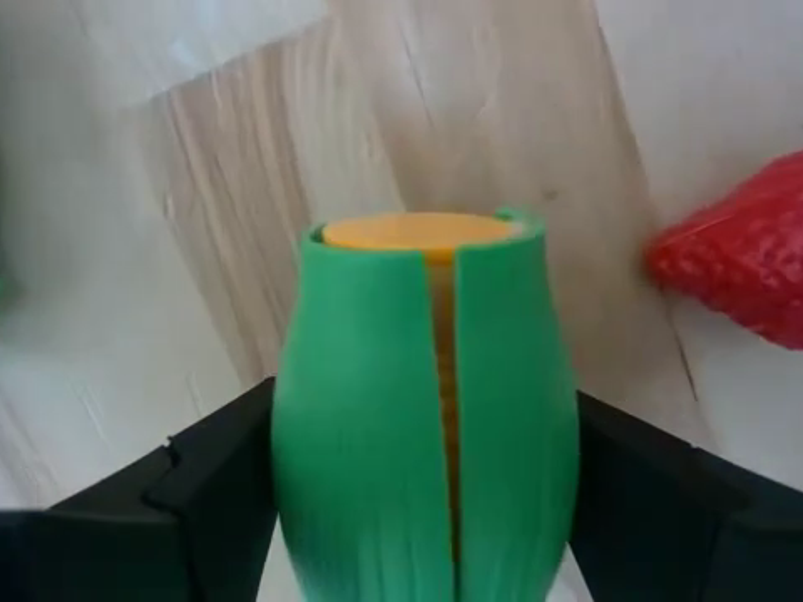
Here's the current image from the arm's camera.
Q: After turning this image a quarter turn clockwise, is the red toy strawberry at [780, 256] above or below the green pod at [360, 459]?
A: below
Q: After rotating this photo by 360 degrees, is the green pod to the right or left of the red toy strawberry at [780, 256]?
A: left
